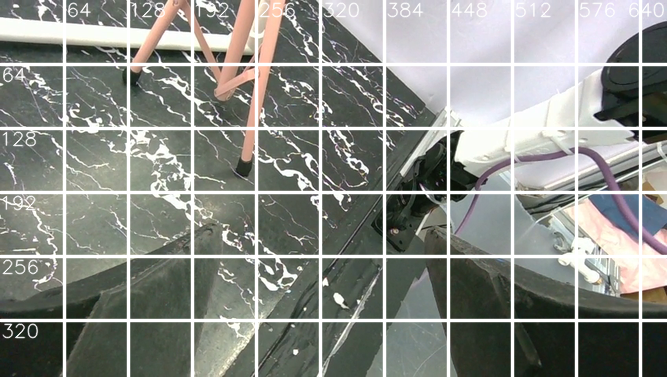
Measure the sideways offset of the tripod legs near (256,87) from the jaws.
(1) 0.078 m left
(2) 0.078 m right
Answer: 1
